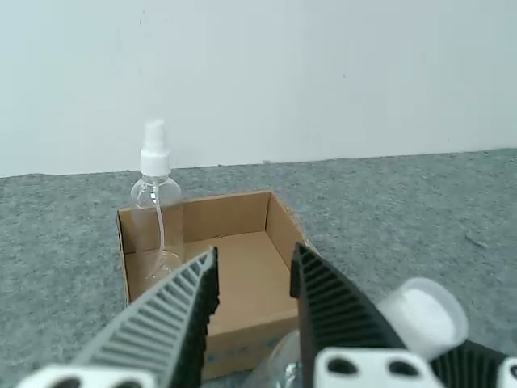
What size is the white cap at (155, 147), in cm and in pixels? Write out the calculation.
Real size ~ 4.2 cm
Opposite edges: (155, 120), (155, 176)
Apparent size = 176 - 120 = 56 px
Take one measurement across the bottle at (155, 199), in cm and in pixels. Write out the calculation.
Real size ~ 3.8 cm
Opposite edges: (133, 200), (181, 198)
Apparent size = sqrt((181 - 133)**2 + (200 - 198)**2) = 48 px
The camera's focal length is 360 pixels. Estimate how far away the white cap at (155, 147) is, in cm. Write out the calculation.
Depth = focal length * real size / apparent size = 360 * 4.2 / 56 = 27.0 cm
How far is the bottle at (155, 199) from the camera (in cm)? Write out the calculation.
Depth = focal length * real size / apparent size = 360 * 3.8 / 48 = 28.5 cm
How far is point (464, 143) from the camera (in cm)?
64.8
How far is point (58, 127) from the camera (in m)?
0.429
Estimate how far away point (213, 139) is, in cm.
49.7
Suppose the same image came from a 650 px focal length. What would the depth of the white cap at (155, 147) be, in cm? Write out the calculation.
Depth = focal length * real size / apparent size = 650 * 4.2 / 56 = 48.8 cm
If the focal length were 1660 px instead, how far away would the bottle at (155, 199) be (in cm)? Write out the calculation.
Depth = focal length * real size / apparent size = 1660 * 3.8 / 48 = 131.4 cm
